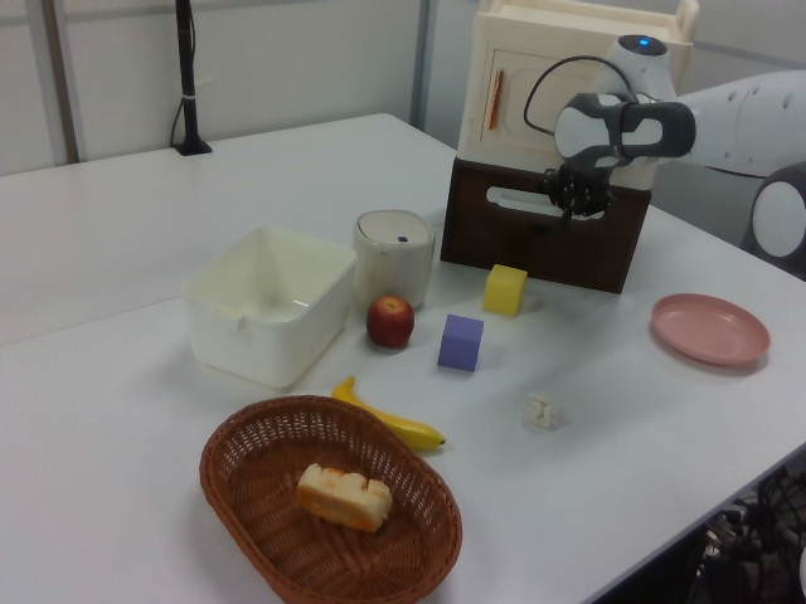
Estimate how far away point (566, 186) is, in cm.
126.1
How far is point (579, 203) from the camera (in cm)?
126.6
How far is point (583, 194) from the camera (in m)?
1.248
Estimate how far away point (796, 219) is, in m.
0.664
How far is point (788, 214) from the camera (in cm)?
67.0
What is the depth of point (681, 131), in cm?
84.6
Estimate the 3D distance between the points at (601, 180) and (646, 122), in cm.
31.9
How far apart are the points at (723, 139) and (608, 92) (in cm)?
28.9
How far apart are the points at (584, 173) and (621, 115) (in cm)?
27.0
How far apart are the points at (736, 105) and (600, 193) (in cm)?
44.1
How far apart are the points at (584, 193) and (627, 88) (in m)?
0.221
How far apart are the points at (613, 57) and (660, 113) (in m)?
0.221
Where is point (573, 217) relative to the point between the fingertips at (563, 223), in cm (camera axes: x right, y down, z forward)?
1.1, -0.8, -2.7
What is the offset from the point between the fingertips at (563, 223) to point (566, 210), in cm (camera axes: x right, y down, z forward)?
-0.4, -1.7, -3.7
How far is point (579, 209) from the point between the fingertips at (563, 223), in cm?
5.1
